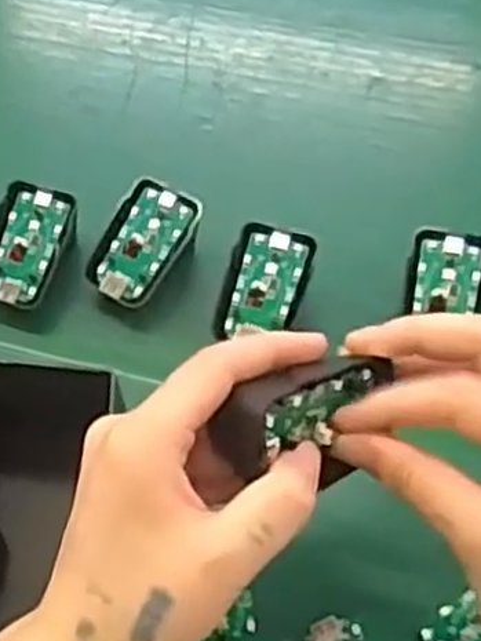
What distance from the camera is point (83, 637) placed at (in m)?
0.32

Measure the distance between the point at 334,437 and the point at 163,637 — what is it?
9.2cm

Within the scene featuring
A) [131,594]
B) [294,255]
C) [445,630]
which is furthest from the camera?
[294,255]

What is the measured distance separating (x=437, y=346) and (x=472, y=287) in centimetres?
17.4

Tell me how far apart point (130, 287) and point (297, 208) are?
0.12 m

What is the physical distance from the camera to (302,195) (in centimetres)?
58.1

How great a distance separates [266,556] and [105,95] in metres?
0.38

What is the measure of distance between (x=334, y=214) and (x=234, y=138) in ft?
0.27

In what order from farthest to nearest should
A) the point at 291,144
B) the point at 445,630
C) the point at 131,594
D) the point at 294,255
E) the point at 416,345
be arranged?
1. the point at 291,144
2. the point at 294,255
3. the point at 445,630
4. the point at 416,345
5. the point at 131,594

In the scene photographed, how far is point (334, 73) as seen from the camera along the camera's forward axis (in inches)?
24.73

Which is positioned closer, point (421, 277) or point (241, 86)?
point (421, 277)

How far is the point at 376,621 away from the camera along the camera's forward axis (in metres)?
0.45

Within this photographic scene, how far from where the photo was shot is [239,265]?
0.52 m

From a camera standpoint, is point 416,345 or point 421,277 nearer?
point 416,345

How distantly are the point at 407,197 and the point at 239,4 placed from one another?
0.19m

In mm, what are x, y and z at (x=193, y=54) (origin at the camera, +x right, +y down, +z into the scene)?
(-31, -177, 636)

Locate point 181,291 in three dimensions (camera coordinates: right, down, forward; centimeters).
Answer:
(-3.5, -1.7, 55.8)

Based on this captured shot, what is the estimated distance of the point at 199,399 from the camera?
33.3 centimetres

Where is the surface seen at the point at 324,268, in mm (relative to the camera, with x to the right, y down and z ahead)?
(47, -30, 554)

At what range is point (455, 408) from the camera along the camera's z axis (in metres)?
0.34

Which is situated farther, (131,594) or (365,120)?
(365,120)

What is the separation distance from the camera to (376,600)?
459 mm

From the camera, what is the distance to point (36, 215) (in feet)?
1.74
